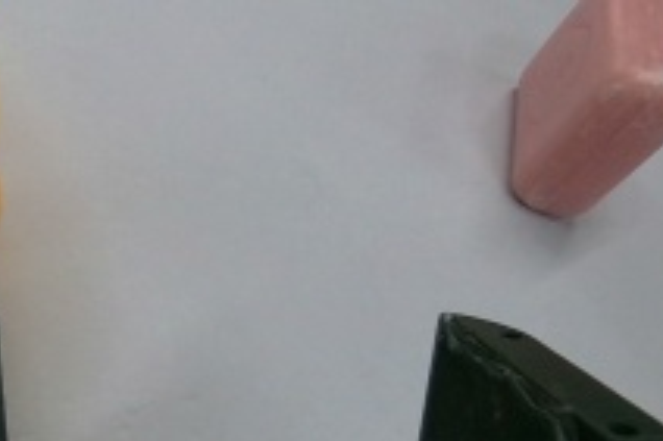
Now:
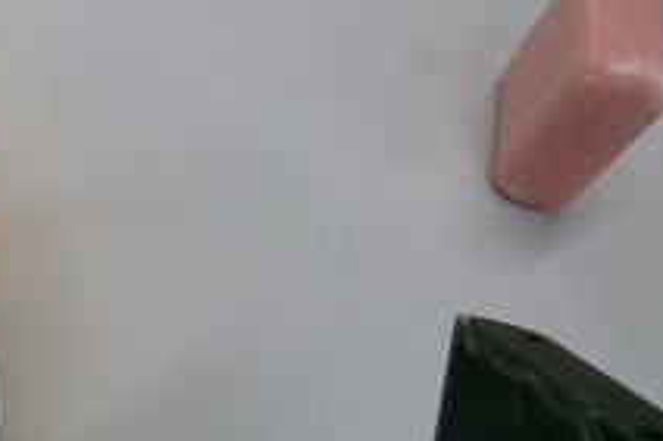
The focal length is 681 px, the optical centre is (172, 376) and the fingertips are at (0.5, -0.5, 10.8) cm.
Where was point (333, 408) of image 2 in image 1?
[354, 405]
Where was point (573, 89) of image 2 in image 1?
[600, 96]
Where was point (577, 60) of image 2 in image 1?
[603, 68]
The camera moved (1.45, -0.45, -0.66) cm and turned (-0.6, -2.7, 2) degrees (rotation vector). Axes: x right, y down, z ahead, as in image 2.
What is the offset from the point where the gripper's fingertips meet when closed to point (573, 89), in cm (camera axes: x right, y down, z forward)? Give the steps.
Same point in image 1: (600, 96)
Lens distortion: small
With the camera's turn undone = (600, 96) rotated by (0.6, 2.7, -2) degrees = (638, 63)
Shift in x = 638 - 573 = 65 px
Pixels from centre = 638 - 172 = 466 px
Depth = (focal length * move right - pixels from centre * move ahead) / shift = (681 * 1.45 - 466 * (-0.66)) / 65 = (987.45 - (-307.56)) / 65 = 1295.01 / 65 = 19.9 cm
Right of the camera = (x - centre x) * depth / focal length = (573 - 172) * 19.9 / 681 = 11.7 cm
Down from the camera = (y - centre y) * depth / focal length = (89 - 376) * 19.9 / 681 = -8.4 cm
From the fingertips = (right, down, depth) - fingertips = (11.7, -8.4, 19.9) - (0.5, -0.5, 10.8) = (11.2, -7.9, 9.1) cm
Between the fingers? no
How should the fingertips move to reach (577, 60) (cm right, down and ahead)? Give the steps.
Same point in image 1: (603, 68)
Lens distortion: small
With the camera's turn undone = (603, 68) rotated by (0.6, 2.7, -2) degrees = (640, 33)
Shift in x = 640 - 577 = 63 px
Pixels from centre = 640 - 172 = 468 px
Depth = (focal length * move right - pixels from centre * move ahead) / shift = (681 * 1.45 - 468 * (-0.66)) / 63 = (987.45 - (-308.88)) / 63 = 1296.33 / 63 = 20.6 cm
Right of the camera: about 12.4 cm
Down from the camera: about -9.7 cm
From the fingertips = (right, down, depth) - fingertips = (12.4, -9.7, 20.6) - (0.5, -0.5, 10.8) = (11.9, -9.2, 9.8) cm
Between the fingers? no
